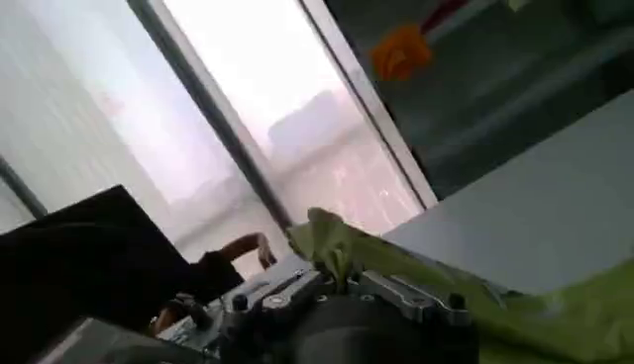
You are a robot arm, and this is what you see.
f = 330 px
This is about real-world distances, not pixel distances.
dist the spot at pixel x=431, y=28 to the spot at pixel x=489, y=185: 29.5 inches.
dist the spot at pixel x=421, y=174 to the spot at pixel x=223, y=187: 47.0 inches.
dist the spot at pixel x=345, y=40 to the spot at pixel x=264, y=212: 45.4 inches.
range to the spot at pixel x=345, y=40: 38.1 inches.
